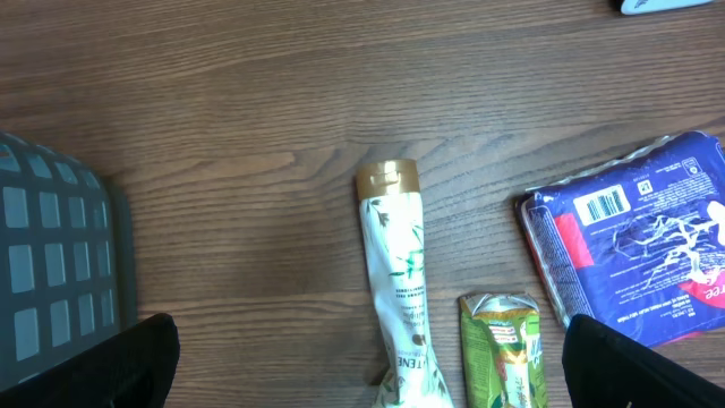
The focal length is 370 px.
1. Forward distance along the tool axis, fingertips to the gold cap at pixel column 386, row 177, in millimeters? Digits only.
179
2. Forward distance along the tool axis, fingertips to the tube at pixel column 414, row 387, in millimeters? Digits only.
98
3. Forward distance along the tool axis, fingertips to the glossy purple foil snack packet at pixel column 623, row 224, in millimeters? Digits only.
142
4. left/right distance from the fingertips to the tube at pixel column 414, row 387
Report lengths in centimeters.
3.5 to the right
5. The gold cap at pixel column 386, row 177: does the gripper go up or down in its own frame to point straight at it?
down
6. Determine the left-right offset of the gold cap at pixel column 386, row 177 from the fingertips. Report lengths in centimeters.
1.7 to the right
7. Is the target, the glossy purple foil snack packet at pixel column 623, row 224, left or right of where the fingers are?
right
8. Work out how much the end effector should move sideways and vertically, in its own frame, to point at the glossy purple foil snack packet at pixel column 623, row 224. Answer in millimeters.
173 to the right, 46 down
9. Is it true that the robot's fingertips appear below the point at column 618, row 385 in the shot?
no
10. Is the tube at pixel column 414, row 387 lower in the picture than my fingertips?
yes
